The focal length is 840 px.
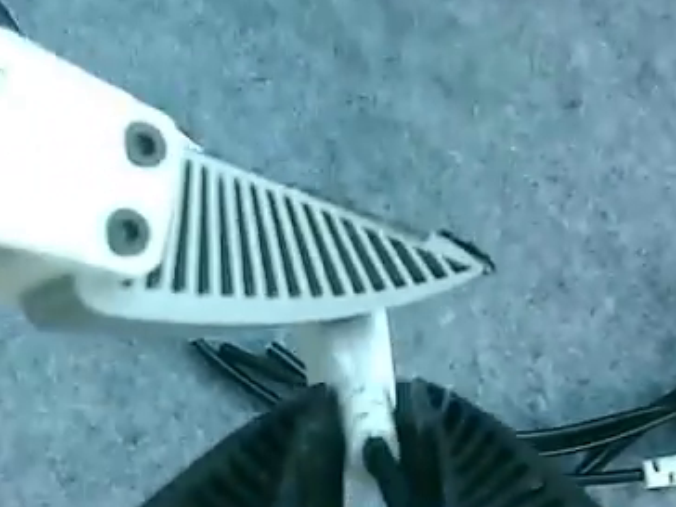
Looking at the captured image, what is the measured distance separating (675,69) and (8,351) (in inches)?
7.86

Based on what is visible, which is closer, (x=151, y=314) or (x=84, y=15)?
(x=151, y=314)

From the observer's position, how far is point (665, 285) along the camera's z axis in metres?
0.228

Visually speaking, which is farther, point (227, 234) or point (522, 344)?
point (522, 344)

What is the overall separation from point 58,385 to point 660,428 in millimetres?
161

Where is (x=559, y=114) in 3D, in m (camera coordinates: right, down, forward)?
(0.063, -0.040, 0.234)

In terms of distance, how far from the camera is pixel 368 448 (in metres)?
0.122

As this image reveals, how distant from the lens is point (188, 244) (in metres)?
0.110

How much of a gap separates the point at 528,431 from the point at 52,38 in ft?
0.550

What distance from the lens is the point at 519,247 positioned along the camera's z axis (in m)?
0.230

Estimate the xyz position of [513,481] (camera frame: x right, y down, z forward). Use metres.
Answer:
(0.021, 0.027, 0.100)

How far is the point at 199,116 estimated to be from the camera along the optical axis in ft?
0.776

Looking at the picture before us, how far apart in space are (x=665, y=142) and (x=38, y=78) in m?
0.186

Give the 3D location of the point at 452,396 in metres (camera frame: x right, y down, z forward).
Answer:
(0.017, 0.021, 0.122)

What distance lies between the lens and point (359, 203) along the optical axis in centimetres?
23.3

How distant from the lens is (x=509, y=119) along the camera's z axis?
234mm

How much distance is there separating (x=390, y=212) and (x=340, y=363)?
4.15 inches

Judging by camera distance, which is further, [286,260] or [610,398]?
[610,398]

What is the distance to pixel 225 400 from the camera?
0.747ft

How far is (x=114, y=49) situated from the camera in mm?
239

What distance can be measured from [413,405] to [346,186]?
121mm
